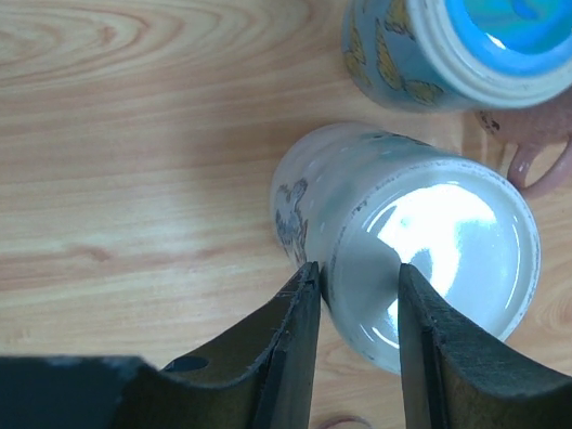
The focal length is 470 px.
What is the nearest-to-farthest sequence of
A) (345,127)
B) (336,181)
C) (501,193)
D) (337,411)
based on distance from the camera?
(501,193)
(336,181)
(345,127)
(337,411)

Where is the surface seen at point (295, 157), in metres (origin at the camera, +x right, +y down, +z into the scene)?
(0.005, -0.029, 0.240)

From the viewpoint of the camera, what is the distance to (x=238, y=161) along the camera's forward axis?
0.270 meters

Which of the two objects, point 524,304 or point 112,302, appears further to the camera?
point 112,302

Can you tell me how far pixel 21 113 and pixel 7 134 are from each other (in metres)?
0.013

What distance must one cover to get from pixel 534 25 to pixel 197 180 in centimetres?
18.4

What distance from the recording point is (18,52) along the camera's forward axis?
0.251 m

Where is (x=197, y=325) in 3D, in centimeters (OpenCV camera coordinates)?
(-5.0, 6.5, 28.5)

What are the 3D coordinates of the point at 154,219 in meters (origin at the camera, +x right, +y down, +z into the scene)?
(-0.071, 0.003, 0.272)

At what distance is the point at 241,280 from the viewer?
0.282m

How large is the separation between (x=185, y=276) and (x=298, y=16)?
0.158 m

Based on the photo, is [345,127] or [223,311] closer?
[345,127]

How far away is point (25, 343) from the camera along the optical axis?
0.278 meters

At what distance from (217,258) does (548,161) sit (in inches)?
8.65

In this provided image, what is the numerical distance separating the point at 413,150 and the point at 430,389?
0.096 m

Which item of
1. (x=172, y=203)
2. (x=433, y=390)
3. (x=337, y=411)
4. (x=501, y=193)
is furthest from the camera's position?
(x=337, y=411)

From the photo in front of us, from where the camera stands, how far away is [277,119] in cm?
26.7

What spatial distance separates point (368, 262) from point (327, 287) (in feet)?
0.049

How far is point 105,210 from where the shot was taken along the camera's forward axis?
268mm

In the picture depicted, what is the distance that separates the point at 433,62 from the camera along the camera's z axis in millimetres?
160

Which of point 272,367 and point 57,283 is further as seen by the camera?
point 57,283

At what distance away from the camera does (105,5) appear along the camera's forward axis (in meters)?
0.250

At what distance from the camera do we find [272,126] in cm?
26.7
